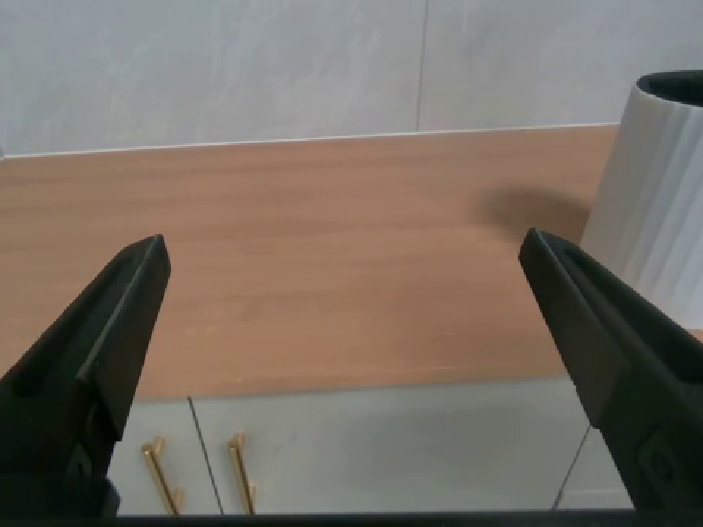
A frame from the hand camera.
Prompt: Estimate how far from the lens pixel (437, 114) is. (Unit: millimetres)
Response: about 904 millimetres

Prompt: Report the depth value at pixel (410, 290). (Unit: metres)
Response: about 0.502 metres

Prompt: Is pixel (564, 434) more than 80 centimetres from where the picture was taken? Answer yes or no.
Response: no

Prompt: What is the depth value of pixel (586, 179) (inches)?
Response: about 29.4 inches

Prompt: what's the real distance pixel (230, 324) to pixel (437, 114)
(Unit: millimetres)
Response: about 626 millimetres

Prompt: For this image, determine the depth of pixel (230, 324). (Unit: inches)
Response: about 17.8 inches

